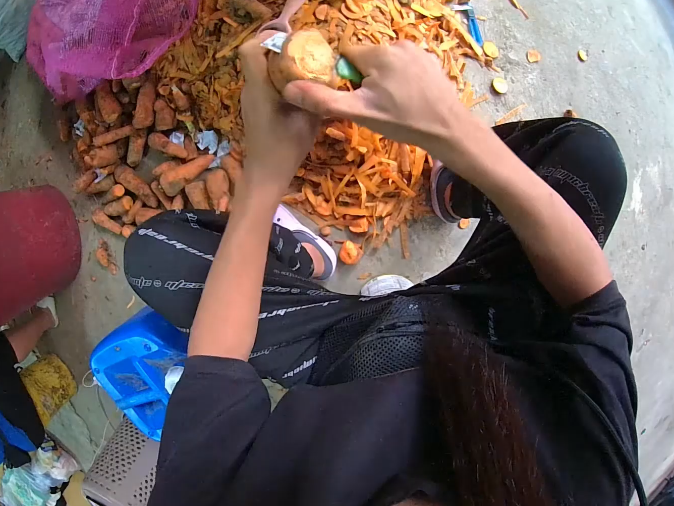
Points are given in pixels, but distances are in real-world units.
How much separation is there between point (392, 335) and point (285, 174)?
18.8cm

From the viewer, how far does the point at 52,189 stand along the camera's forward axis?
2.299 ft

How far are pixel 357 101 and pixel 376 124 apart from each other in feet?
0.07

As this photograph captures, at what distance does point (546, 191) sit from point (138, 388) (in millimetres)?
726

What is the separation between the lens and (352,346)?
1.075ft

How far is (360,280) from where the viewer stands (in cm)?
73.4

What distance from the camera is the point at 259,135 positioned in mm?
227

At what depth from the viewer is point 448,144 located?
20.2cm

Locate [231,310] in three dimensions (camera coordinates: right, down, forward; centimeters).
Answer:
(-9.9, 5.4, 27.9)

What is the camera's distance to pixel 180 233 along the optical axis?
31.1 cm

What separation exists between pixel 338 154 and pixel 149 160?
502mm

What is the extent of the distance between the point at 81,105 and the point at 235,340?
77.2cm

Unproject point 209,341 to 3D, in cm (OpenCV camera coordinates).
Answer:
(-12.4, 8.8, 28.0)

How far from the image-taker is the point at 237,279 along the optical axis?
0.903ft

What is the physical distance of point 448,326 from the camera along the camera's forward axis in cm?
29.8

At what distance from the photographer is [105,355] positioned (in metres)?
0.43

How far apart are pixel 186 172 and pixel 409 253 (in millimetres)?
553

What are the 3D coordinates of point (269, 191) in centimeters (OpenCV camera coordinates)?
(-5.7, -5.3, 25.8)
